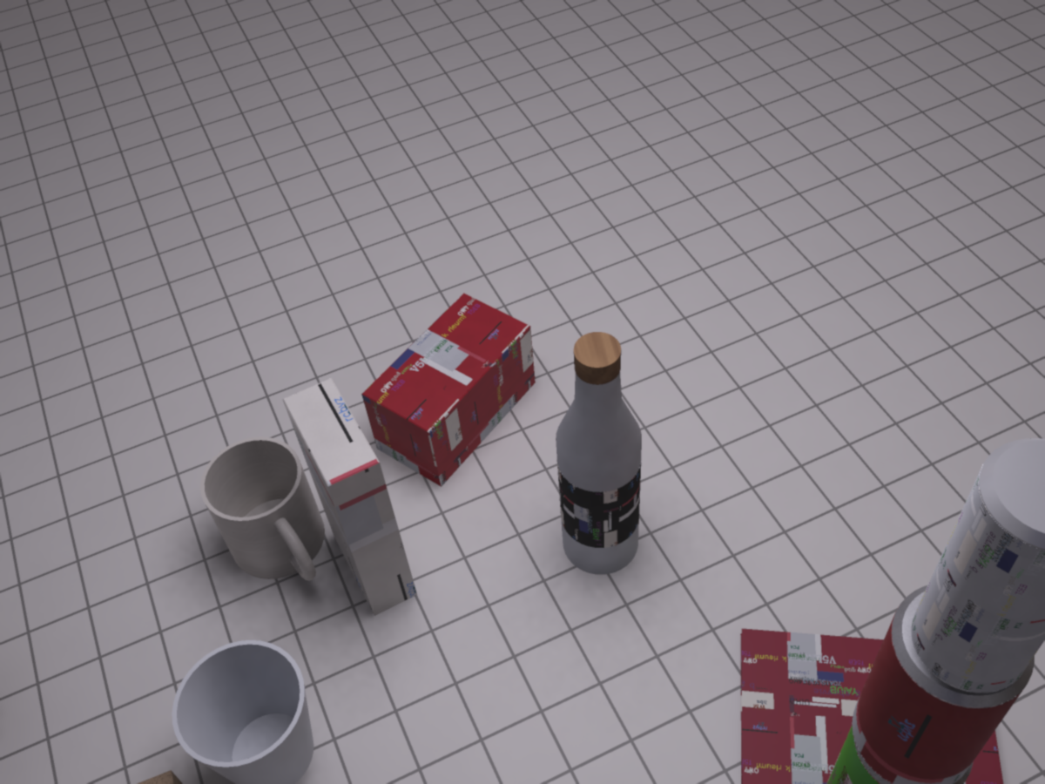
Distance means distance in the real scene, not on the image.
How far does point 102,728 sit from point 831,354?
668mm

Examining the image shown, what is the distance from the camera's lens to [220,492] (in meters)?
0.85

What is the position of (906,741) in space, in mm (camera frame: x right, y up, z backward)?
(197, -179, -557)

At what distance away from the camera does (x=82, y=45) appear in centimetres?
136.5

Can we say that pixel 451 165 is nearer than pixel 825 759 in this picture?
No

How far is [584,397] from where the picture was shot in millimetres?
703

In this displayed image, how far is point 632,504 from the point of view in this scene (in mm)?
788

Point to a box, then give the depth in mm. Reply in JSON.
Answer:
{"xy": [352, 494], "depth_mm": 715}

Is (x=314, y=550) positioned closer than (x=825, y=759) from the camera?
No

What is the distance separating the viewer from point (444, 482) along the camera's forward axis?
2.974 ft

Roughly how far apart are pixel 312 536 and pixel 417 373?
155 millimetres

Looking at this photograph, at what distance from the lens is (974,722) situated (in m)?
0.52

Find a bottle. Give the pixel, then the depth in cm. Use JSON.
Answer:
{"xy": [599, 462], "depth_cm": 73.4}

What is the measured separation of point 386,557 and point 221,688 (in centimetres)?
14.3

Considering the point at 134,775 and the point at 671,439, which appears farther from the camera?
the point at 671,439

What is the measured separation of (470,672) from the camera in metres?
0.80

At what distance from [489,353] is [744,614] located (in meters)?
0.29

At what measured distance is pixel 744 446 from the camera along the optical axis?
91.3cm

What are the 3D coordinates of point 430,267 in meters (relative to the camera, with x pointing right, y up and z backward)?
(-0.091, 0.122, -1.073)
